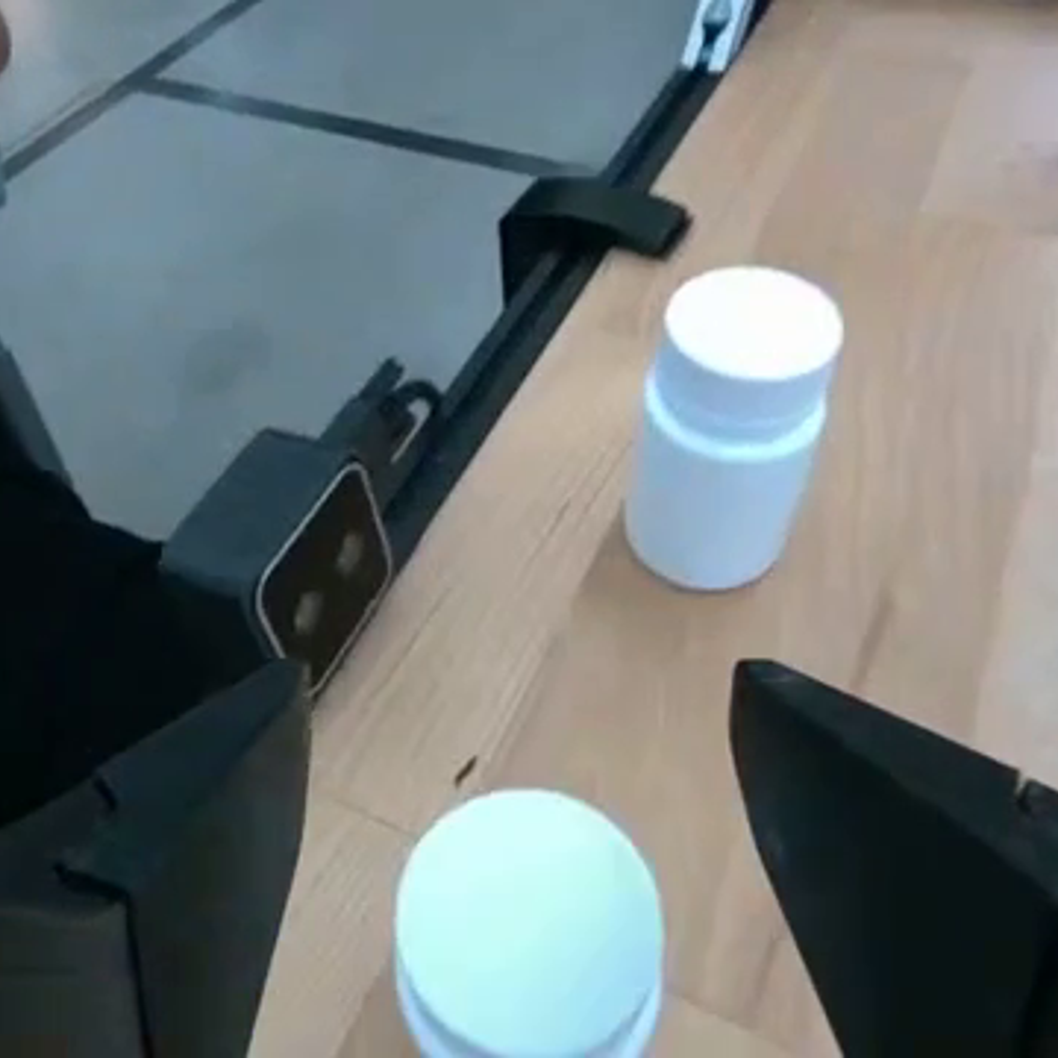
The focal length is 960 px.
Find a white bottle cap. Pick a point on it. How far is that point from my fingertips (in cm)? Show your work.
Where the fingertips would meet: at (514, 695), depth ≈ 10.9 cm
White bottle cap: at (527, 900), depth ≈ 12.3 cm
Ahead = object depth − fingertip depth = 12.3 − 10.9 = 1.4 cm
Right of the fingertips ≈ 0.3 cm
Down from the fingertips ≈ 2.9 cm
Distance = √(ahead² + right² + down²) = √(1.4² + 0.3² + 2.9²) = 3.2 cm
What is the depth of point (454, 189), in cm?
184.3
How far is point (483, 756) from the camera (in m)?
0.21
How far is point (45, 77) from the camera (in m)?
2.31
